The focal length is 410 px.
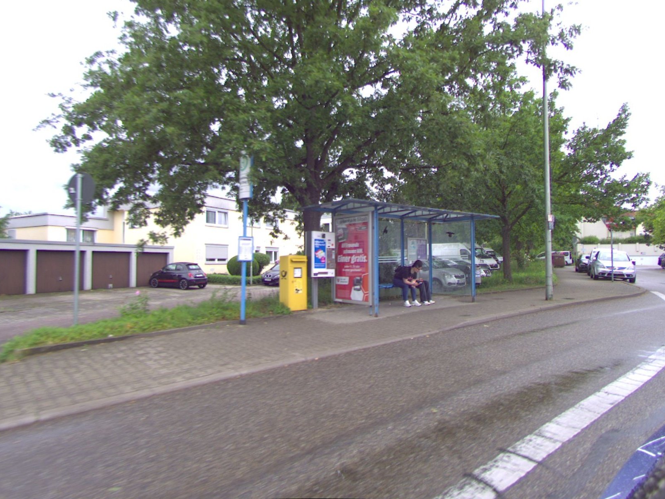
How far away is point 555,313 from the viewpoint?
9708 millimetres

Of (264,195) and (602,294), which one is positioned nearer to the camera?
(602,294)

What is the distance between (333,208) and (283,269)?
201cm

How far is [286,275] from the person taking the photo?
30.0ft

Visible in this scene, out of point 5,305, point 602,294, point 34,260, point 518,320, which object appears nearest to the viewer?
point 518,320

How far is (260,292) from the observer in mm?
11211

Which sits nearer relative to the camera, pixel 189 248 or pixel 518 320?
pixel 518 320

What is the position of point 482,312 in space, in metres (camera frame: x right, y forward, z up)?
(3.22, 8.98, -1.30)

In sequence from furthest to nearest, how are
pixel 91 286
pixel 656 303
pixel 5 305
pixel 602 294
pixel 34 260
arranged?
pixel 91 286, pixel 34 260, pixel 5 305, pixel 602 294, pixel 656 303

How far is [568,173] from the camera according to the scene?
57.4ft

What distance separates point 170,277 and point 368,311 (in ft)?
56.4

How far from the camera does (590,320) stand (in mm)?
8556

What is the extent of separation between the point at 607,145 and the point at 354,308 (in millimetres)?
11994

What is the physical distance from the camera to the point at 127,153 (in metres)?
9.57

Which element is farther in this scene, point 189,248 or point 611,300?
point 189,248

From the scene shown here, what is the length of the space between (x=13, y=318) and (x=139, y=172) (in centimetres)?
716

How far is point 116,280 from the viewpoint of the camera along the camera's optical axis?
23.0m

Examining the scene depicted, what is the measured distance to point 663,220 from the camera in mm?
37501

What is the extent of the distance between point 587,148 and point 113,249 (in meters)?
23.0

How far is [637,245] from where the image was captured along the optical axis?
6563 cm

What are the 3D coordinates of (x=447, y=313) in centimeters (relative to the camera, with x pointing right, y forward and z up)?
(245, 892, -132)

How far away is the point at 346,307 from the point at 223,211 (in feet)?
76.3

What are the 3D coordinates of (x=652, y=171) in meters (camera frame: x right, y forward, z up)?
(12.28, 16.25, 2.88)
